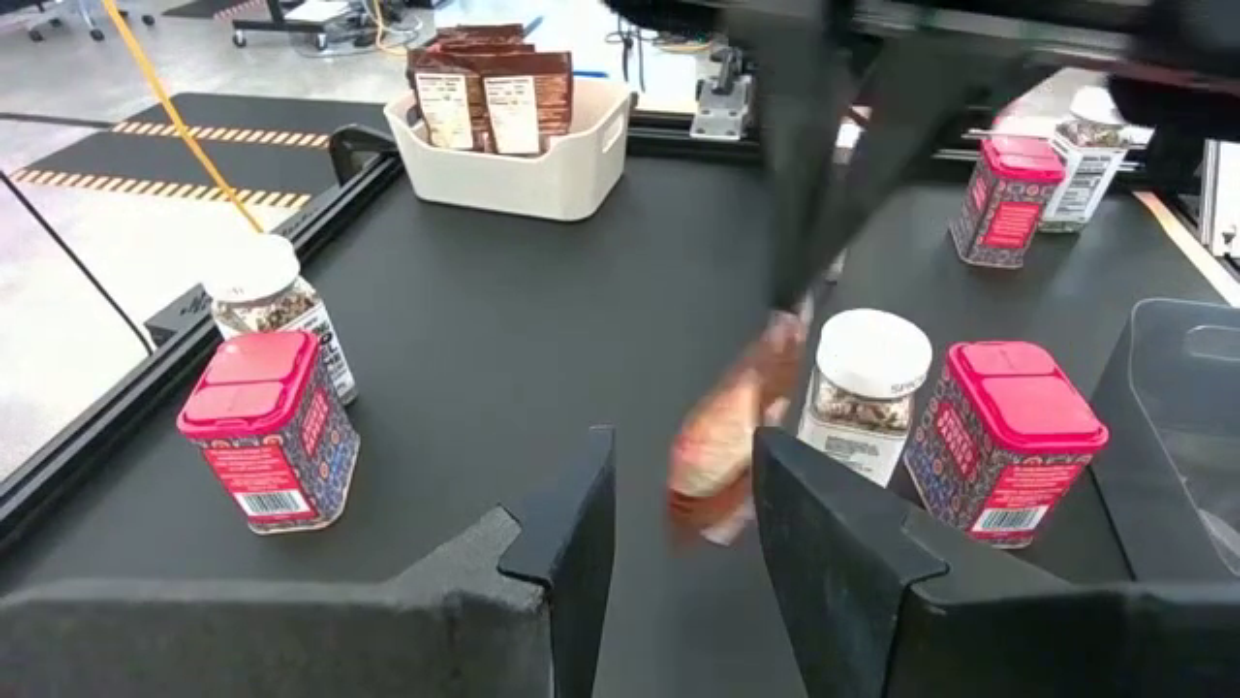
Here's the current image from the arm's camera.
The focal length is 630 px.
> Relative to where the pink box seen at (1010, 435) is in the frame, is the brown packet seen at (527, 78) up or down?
up
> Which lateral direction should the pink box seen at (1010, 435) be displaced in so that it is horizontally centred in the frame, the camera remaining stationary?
left
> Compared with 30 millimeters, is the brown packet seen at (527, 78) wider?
yes
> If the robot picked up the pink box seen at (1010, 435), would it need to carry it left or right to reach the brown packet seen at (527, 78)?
left
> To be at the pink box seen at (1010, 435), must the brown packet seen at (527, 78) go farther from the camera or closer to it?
closer
